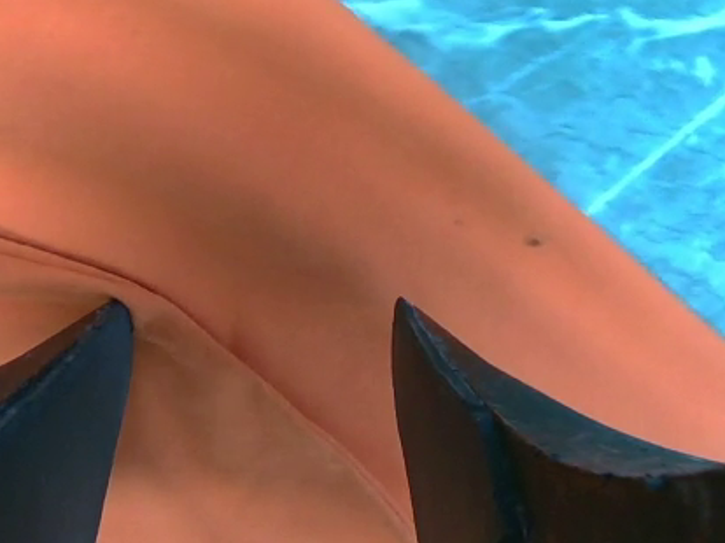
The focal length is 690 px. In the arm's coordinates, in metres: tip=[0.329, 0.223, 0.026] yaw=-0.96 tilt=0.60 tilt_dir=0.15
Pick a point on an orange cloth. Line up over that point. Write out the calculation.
Orange cloth: at (27, 84)
Where the gripper would land: (247, 300)
Error right in the picture ≈ -0.041 m
Error up in the picture ≈ 0.051 m
Picture right, in the arm's axes = (cos(yaw), sin(yaw)) = (cos(-0.96), sin(-0.96)) = (0.574, -0.819)
Picture up, in the arm's axes = (-sin(yaw), cos(yaw)) = (0.819, 0.574)
Move = error right * picture right + error up * picture up = -0.041 * (0.574, -0.819) + 0.051 * (0.819, 0.574) = (0.018, 0.063) m
Target = tip + move = (0.329, 0.223) + (0.018, 0.063) = (0.347, 0.286) m
Distance to move = sqrt(0.018^2 + 0.063^2) = 0.066 m
Lined up before moving (within 0.02 m)? 0.066 >= 0.02, so no
